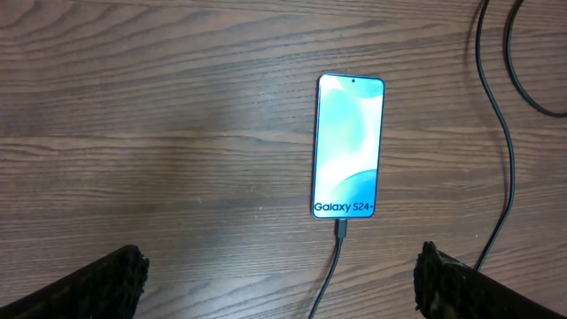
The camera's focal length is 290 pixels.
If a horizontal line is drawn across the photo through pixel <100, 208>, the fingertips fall below it.
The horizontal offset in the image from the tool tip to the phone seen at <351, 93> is 7.2 cm to the right.
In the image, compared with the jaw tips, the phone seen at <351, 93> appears higher.
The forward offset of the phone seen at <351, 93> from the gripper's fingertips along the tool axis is 24.1 cm.
